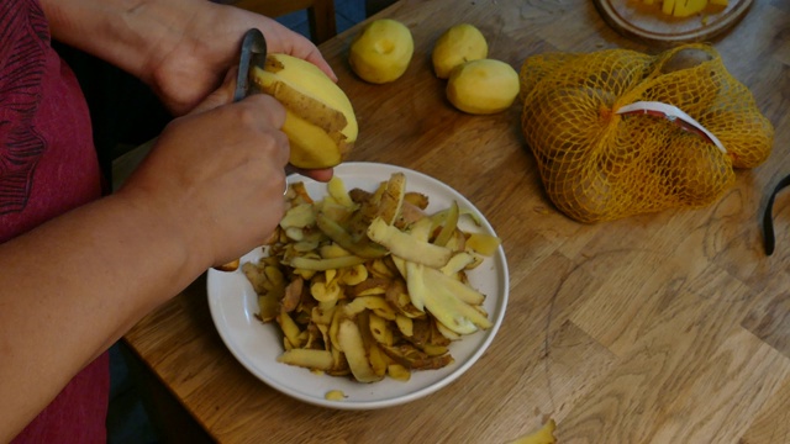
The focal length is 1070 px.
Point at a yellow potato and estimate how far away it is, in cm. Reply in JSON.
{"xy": [483, 86], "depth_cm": 104.4}
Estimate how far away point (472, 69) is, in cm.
105.6
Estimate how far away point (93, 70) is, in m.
1.07
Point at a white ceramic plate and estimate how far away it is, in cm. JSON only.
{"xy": [358, 395], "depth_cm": 82.5}
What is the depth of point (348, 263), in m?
0.86
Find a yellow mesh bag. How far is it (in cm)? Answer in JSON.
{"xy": [638, 128], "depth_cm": 100.0}
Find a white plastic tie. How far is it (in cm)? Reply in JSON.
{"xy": [670, 117], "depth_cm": 97.3}
